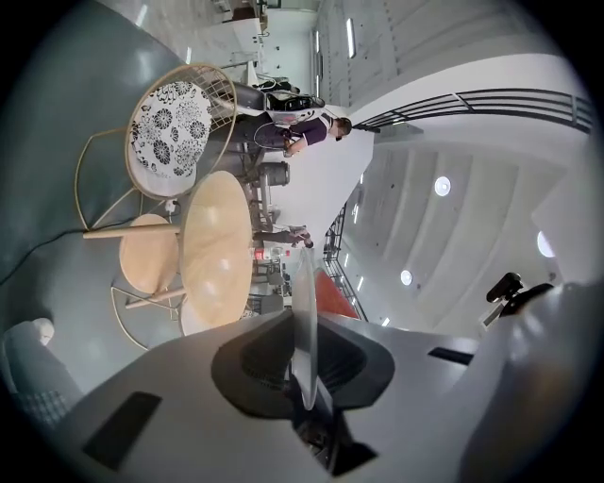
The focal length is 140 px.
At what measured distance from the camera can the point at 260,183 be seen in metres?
1.862

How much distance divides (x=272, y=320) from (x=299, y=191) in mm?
3814

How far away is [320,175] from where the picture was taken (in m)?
3.545

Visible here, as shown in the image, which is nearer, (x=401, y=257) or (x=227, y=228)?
(x=227, y=228)

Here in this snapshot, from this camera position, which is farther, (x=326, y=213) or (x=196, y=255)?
(x=326, y=213)

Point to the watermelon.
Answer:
(330, 289)

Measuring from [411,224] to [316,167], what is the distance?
383.2 cm

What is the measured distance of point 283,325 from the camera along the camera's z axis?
0.307 ft

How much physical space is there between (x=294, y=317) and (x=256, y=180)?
84.99 inches

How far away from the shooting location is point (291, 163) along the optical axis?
3240 millimetres

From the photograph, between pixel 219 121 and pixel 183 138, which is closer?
pixel 183 138

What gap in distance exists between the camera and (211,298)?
34.0 cm

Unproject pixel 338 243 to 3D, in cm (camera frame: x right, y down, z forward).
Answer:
(182.0, 11.4, 657.0)

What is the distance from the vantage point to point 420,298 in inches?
141.50

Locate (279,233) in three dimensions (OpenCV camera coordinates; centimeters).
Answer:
(-44.4, -17.9, 315.1)

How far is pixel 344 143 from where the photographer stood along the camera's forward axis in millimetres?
3230

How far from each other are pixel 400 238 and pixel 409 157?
9.622 feet

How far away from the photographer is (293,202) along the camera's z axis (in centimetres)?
377.5
